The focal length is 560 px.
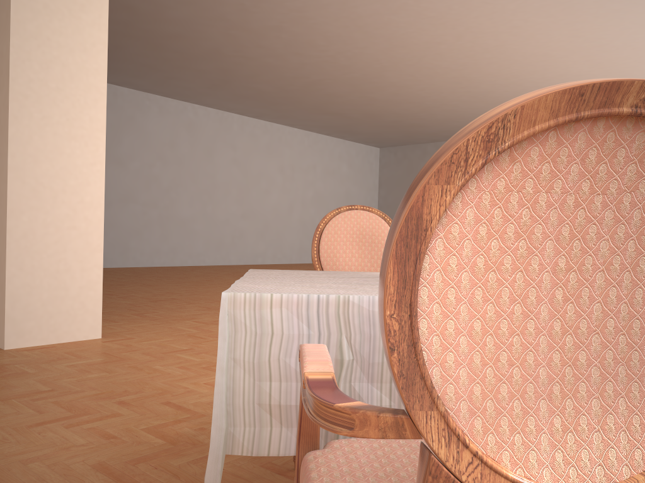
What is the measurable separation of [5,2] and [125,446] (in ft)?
10.2

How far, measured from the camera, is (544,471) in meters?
0.53

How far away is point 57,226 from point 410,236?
12.6ft

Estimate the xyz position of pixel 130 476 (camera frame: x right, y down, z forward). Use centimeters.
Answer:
(-62, 73, 180)

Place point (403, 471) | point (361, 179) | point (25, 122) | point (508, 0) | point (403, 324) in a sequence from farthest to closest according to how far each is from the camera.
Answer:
1. point (361, 179)
2. point (508, 0)
3. point (25, 122)
4. point (403, 471)
5. point (403, 324)

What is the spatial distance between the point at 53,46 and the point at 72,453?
2926 millimetres

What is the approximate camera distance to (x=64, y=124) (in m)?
3.86

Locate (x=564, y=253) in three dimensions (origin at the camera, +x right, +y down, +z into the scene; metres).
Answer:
(0.23, 0.00, 0.52)

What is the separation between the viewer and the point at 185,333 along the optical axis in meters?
4.43

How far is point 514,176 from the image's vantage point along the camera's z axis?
50 centimetres

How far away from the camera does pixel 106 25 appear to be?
4.07 metres

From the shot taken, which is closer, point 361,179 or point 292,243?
point 292,243

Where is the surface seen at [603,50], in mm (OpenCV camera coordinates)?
(4619, -3251, 9173)

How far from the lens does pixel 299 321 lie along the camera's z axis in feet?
3.45

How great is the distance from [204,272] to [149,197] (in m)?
2.55

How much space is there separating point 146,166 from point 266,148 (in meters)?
3.84

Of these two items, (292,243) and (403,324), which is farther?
(292,243)

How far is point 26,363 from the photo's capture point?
3.28 meters

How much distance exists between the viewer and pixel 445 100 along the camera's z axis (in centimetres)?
1275

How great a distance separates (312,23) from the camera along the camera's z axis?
8.38m

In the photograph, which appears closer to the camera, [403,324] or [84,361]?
[403,324]

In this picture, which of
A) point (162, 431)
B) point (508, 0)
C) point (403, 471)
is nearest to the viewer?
point (403, 471)

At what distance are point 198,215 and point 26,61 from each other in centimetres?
1037
